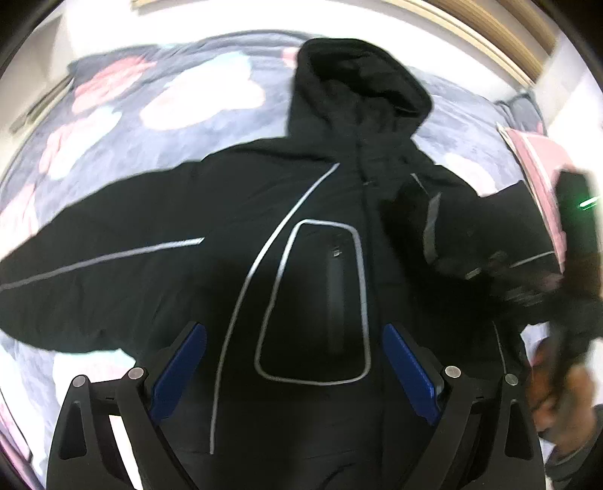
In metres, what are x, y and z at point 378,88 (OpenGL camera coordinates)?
(0.152, 0.319, -0.338)

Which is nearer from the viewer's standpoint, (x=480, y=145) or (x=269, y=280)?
(x=269, y=280)

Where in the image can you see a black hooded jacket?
[320,270]

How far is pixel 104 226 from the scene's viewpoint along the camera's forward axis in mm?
226

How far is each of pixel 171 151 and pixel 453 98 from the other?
78.5cm

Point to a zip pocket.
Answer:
(323, 301)

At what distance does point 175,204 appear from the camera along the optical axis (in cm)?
24.4

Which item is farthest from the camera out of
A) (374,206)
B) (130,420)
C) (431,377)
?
(374,206)

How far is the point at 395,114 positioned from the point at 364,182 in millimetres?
209

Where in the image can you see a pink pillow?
[534,169]

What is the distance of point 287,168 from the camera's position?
0.886 feet

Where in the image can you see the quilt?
(158, 98)

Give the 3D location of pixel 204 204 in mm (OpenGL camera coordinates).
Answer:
(-106, 60, -246)

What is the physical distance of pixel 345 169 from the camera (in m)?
0.280

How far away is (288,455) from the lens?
0.151m

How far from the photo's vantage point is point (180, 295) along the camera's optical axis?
0.207 metres

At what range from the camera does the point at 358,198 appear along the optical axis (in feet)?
0.884

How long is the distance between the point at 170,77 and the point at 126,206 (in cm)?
45.4

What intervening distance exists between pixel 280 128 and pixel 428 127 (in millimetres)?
370

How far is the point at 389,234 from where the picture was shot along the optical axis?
25.9 centimetres

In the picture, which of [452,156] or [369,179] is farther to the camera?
[452,156]
